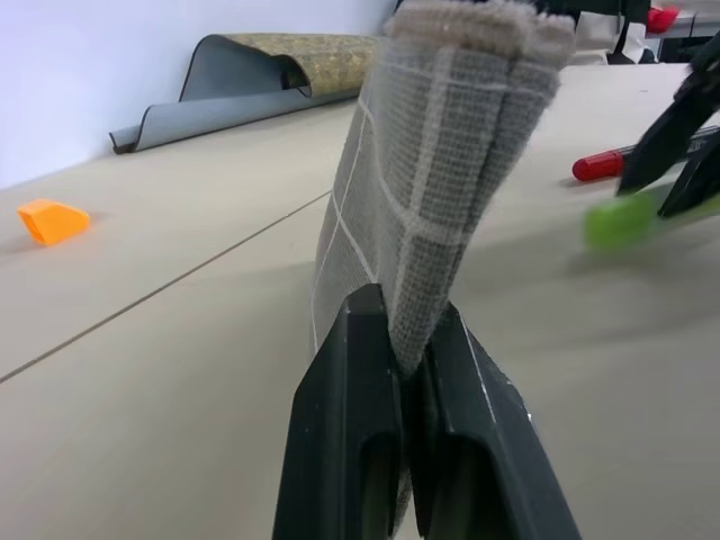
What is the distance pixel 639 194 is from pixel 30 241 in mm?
434

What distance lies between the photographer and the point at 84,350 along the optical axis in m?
0.222

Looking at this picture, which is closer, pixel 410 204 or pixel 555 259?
pixel 410 204

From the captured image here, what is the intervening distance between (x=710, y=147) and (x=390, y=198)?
0.211 m

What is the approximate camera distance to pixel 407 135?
64 mm

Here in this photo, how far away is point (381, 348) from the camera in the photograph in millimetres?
63

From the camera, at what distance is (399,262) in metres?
0.064

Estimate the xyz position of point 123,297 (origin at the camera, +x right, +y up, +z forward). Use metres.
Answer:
(-0.138, -0.015, 0.256)

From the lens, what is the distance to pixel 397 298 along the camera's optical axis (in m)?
0.065

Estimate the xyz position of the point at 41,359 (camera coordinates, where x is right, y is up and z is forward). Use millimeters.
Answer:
(-161, -45, 221)

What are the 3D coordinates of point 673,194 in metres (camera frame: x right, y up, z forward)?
(0.158, 0.039, 0.220)

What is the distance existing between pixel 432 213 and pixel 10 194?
600mm

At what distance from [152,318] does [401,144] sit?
0.213 metres

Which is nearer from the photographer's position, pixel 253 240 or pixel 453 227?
pixel 453 227

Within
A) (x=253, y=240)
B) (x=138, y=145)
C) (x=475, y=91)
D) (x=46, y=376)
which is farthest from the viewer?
(x=138, y=145)

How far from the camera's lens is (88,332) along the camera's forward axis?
0.767 ft

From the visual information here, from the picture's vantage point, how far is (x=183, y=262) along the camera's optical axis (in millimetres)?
281

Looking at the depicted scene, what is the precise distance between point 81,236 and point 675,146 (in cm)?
40.2

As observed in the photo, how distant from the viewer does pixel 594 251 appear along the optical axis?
0.745 ft

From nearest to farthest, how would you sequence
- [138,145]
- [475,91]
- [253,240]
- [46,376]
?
1. [475,91]
2. [46,376]
3. [253,240]
4. [138,145]

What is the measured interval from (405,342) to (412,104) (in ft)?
0.112

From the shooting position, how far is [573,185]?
31.1 cm

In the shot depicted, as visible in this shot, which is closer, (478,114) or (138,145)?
(478,114)
